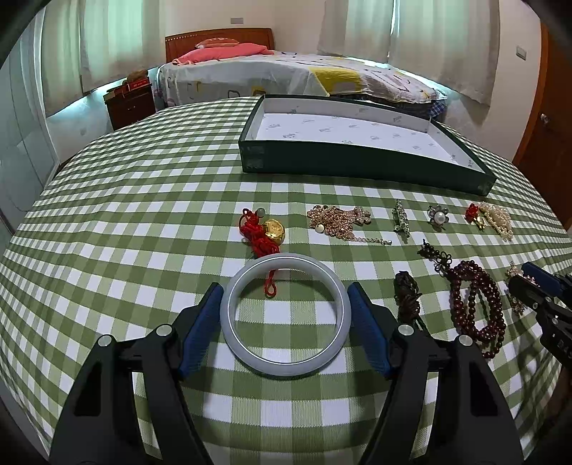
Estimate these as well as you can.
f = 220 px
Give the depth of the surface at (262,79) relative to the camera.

about 60.6 centimetres

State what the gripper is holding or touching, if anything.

The gripper is holding a round silver-coloured ring between its two blue-tipped fingers.

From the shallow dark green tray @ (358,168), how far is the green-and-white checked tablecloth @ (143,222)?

about 20.6 centimetres

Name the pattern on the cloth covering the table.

Green and white checks

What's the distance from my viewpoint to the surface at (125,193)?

about 19.1 centimetres

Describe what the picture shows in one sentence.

A robot gripper holds a round silver-rimmed object over a checked tablecloth scattered with jewellery and small trinkets, with a dark-sided, white-bottomed tray and a bed behind.

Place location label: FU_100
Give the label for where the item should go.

FU_100

